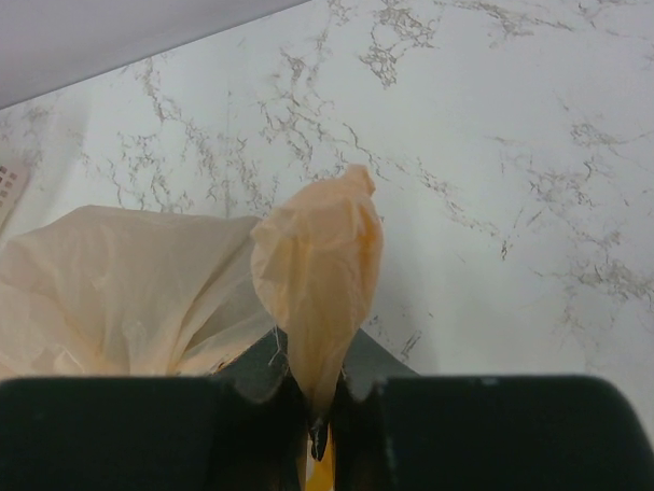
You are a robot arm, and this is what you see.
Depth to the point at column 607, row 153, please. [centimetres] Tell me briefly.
Somewhere near 27.8 cm.

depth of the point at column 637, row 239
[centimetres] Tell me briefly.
Estimated at 25.4 cm.

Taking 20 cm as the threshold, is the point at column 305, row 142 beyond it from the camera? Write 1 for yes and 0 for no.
1

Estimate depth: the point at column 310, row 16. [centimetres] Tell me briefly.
41.3 cm.

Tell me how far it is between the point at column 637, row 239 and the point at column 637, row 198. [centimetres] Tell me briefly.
Straight line: 2.8 cm.

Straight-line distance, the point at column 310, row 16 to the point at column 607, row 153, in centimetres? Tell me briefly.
About 29.4 cm, straight-line.

